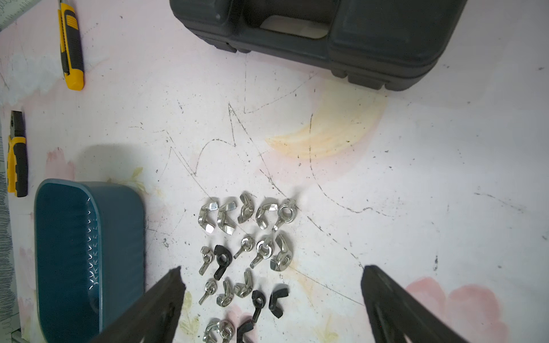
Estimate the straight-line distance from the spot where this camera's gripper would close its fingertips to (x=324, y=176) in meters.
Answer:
0.12

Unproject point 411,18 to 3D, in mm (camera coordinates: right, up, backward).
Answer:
(83, 83, -114)

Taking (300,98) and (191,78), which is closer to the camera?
(300,98)

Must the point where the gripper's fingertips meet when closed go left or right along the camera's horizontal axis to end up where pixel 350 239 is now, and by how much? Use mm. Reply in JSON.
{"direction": "right", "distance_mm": 78}

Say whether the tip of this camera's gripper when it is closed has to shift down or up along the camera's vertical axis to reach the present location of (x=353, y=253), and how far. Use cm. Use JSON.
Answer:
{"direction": "down", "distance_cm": 2.9}

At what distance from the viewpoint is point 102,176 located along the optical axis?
13.19 inches

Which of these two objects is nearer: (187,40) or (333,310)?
(333,310)

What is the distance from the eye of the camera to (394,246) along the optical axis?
17.9cm

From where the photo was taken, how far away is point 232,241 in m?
0.24

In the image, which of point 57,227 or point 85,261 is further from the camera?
point 85,261

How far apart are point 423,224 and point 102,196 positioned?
1.179 ft

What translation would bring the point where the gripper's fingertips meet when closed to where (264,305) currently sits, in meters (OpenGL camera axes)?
(-0.008, -0.102, -0.134)

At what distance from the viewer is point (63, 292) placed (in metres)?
0.32

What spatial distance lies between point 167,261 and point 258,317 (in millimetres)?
156

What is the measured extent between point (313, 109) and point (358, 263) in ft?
0.49

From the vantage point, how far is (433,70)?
0.534ft

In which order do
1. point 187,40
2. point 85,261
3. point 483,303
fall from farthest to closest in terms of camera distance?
point 85,261
point 187,40
point 483,303

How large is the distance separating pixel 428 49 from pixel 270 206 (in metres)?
0.17

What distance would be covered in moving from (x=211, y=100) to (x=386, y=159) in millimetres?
209

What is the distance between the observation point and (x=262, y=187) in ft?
0.74

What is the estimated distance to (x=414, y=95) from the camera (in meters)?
0.17

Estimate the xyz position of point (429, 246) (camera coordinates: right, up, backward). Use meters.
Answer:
(0.138, -0.065, -0.169)

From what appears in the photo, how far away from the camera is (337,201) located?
195 mm

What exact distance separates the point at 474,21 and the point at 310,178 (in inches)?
6.95

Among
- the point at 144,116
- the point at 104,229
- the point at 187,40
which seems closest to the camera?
the point at 104,229

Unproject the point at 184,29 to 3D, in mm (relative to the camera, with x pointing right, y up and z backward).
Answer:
(-116, 172, -257)

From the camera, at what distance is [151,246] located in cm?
29.7
